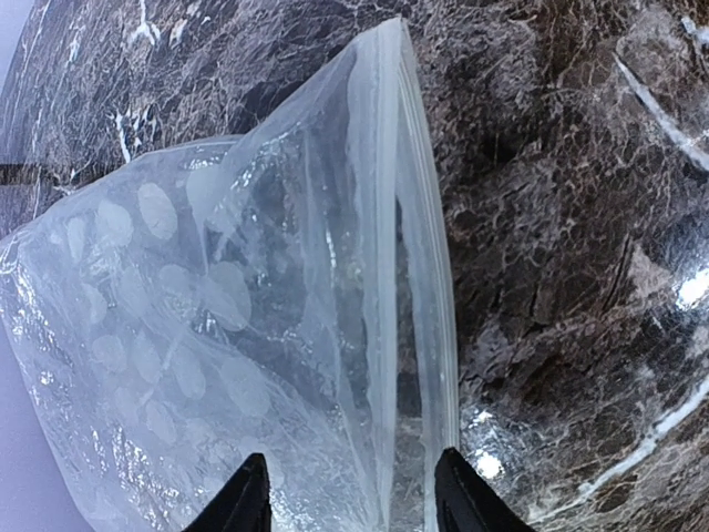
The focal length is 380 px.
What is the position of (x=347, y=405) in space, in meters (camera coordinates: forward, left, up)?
(0.136, -0.001, -0.051)

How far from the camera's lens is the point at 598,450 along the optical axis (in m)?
0.10

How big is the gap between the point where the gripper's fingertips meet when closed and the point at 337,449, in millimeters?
52

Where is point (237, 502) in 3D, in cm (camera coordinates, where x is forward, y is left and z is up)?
(6.3, 2.1, -4.6)

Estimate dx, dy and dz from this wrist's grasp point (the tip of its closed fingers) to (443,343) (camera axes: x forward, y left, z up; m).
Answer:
(0.024, -0.029, 0.030)

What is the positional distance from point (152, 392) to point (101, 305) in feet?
0.21

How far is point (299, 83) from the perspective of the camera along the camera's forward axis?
0.420 ft

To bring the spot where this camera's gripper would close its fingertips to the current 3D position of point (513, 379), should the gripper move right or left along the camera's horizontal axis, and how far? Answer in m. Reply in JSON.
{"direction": "right", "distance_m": 0.050}

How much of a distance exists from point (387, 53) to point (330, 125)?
0.03 meters

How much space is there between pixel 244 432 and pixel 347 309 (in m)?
0.09

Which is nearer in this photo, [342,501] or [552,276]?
[552,276]

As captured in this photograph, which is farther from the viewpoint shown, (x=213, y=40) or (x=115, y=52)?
(x=115, y=52)

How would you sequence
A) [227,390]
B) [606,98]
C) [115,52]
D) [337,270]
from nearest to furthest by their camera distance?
1. [606,98]
2. [337,270]
3. [227,390]
4. [115,52]

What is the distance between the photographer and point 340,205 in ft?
0.41

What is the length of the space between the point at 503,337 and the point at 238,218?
104 mm

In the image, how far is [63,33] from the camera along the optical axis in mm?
232

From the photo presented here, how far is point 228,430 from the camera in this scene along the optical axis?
167 mm

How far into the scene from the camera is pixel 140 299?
183 millimetres

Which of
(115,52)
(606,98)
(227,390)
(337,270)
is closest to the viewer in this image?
(606,98)

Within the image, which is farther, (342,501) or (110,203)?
(110,203)

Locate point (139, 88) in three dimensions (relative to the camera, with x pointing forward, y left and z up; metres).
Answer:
(0.175, 0.116, 0.100)

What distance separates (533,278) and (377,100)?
0.07m

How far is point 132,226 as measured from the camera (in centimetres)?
17.8

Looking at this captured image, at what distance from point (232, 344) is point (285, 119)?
0.10 metres

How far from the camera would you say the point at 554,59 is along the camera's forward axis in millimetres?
88

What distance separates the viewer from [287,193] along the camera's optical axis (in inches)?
5.21

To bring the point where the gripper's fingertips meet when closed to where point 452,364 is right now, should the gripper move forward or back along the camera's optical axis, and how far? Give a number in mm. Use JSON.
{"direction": "forward", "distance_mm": 24}
